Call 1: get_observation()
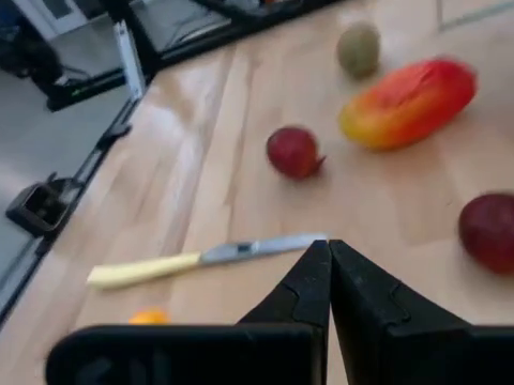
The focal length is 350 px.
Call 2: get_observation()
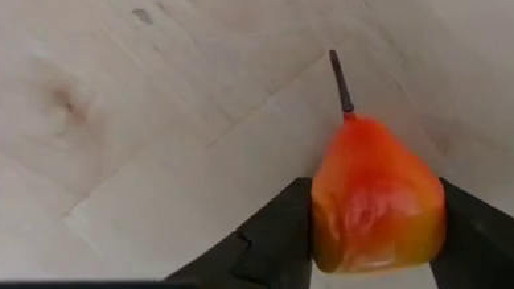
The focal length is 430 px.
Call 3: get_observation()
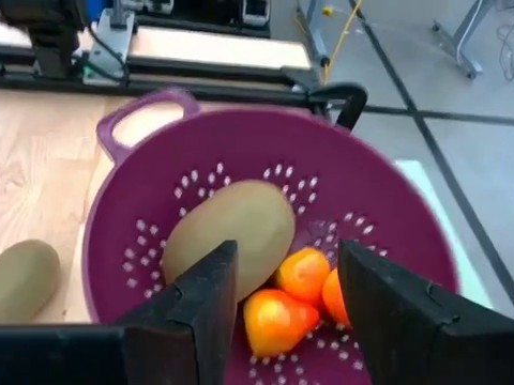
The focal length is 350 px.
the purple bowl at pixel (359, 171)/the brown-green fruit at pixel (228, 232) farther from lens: The purple bowl
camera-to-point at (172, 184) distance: 0.173m
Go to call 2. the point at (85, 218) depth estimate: 0.141m
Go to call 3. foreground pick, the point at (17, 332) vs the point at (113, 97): The point at (17, 332)
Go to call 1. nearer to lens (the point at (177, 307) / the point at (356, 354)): The point at (356, 354)
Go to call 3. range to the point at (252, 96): 0.519m
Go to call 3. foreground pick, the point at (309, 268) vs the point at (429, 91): The point at (309, 268)
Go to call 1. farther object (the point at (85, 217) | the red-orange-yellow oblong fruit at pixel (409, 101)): The point at (85, 217)
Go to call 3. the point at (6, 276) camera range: 0.274m
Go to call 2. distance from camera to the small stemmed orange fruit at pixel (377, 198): 0.087m
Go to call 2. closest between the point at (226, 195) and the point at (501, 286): The point at (501, 286)
